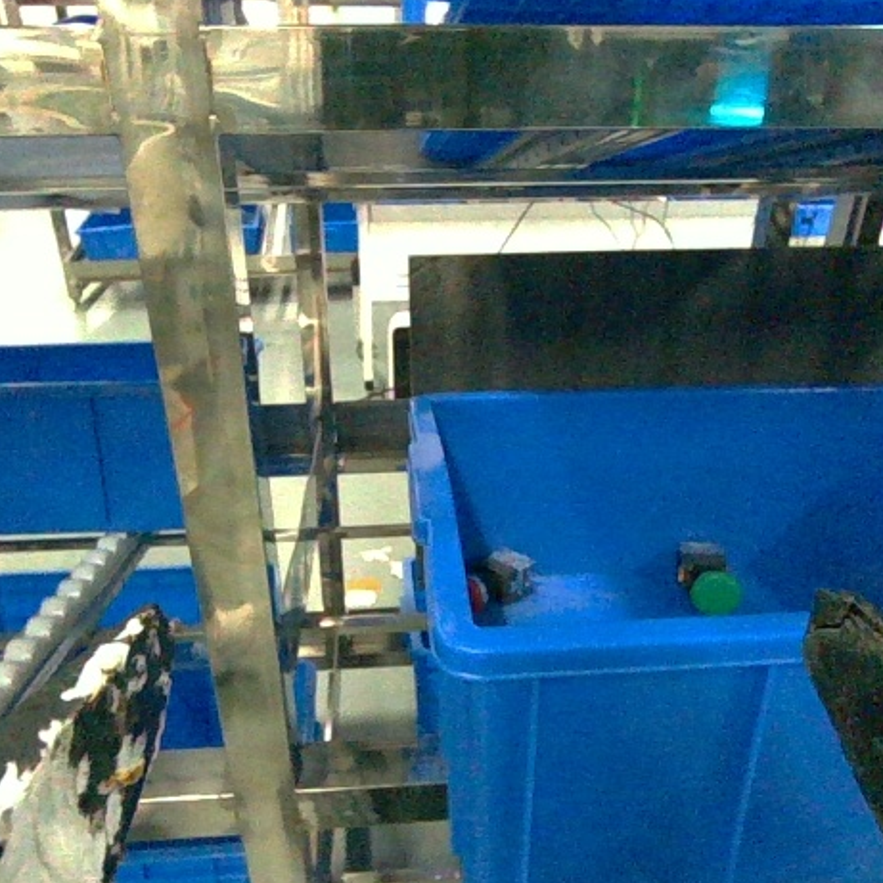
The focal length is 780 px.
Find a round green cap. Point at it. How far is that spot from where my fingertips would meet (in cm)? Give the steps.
Where the fingertips would meet: pixel (497, 624), depth ≈ 10.0 cm
Round green cap: pixel (715, 592), depth ≈ 59.7 cm
Ahead = object depth - fingertip depth = 59.7 - 10.0 = 49.7 cm
Right of the fingertips ≈ 21.2 cm
Down from the fingertips ≈ 8.9 cm
Distance = √(ahead² + right² + down²) = √(49.7² + 21.2² + 8.9²) = 54.8 cm
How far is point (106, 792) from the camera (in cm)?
8.6
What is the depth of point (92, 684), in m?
0.084
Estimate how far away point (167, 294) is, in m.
0.311
